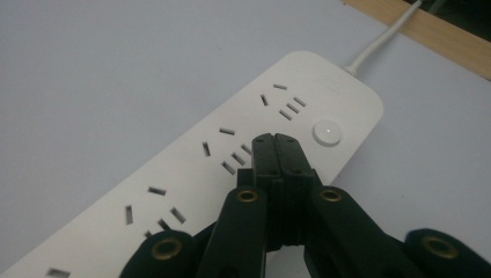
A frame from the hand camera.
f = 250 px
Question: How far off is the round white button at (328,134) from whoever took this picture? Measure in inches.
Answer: Its depth is about 5 in.

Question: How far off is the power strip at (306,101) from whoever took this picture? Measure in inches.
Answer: Its depth is about 5 in.

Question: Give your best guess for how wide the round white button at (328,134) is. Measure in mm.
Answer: I'd estimate 14 mm.

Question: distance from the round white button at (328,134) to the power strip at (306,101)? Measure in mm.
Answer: approx 24 mm

